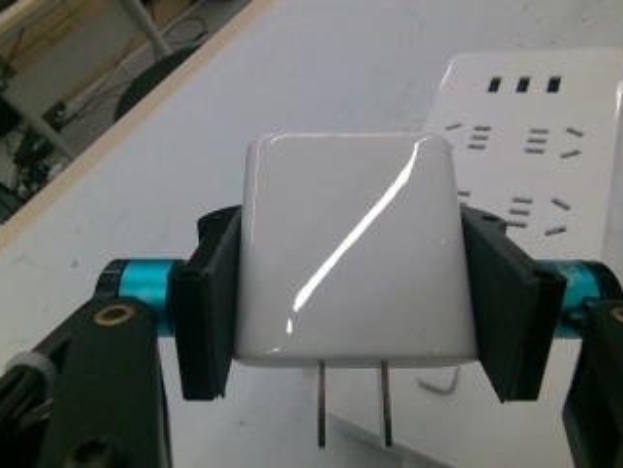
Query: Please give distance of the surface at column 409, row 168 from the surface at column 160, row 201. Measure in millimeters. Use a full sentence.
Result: The distance from the surface at column 409, row 168 to the surface at column 160, row 201 is 262mm.
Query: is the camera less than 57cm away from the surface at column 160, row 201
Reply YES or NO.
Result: YES.
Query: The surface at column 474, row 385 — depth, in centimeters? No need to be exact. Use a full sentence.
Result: The distance from the camera to the surface at column 474, row 385 is 14cm.
